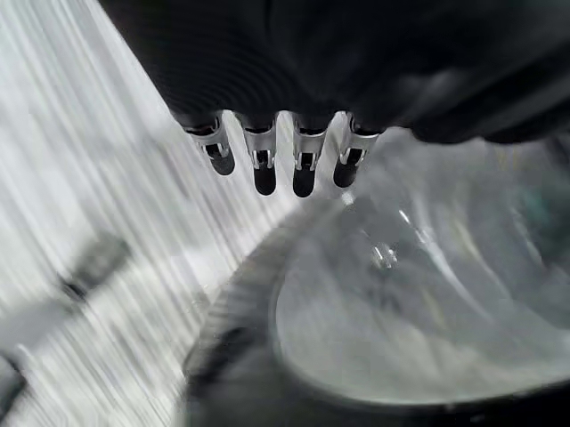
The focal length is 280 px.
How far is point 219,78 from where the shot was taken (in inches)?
2.78

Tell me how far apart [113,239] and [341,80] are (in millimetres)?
625

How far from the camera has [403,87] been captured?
5.9cm

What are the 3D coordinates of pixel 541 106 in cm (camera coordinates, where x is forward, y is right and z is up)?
(5.5, 5.0, 2.5)

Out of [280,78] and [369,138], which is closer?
[280,78]

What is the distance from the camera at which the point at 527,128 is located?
6.4 centimetres

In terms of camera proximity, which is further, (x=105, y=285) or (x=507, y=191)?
(x=105, y=285)

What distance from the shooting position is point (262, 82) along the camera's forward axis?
0.237 ft

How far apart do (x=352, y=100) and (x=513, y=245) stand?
438mm

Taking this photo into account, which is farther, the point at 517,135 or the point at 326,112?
the point at 326,112

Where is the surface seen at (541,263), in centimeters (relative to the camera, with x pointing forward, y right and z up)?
(37.0, 33.4, -4.4)

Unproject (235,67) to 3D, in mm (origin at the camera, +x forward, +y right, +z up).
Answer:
(66, -13, 39)

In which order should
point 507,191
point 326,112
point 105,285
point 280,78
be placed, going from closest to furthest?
1. point 280,78
2. point 326,112
3. point 507,191
4. point 105,285

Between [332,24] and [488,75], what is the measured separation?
0.03 m

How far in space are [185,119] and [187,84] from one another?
23 mm

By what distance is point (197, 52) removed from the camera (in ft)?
0.20

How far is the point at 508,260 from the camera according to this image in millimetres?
395

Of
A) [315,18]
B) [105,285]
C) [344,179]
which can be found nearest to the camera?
[315,18]

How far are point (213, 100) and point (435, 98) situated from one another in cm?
5.9

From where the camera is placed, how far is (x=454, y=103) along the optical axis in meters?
0.06

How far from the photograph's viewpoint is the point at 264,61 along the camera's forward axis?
0.06 meters

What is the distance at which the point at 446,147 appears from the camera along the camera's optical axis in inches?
15.29

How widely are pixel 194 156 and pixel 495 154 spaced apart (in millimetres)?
502
